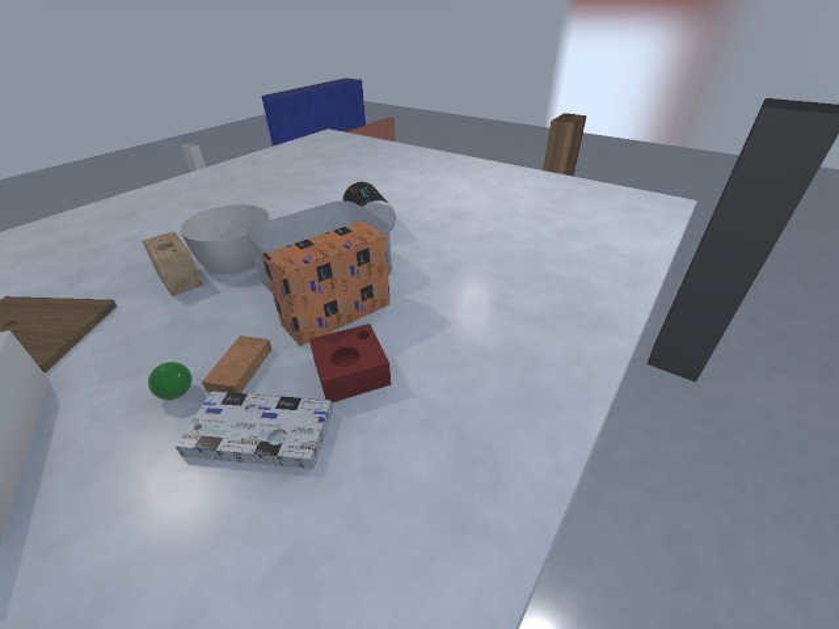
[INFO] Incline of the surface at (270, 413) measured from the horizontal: 0 deg
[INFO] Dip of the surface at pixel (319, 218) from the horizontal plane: 90 deg
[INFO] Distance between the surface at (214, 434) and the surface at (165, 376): 0.094 metres
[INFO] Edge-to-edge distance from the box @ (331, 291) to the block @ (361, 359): 0.035 metres
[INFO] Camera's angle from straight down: 52 deg
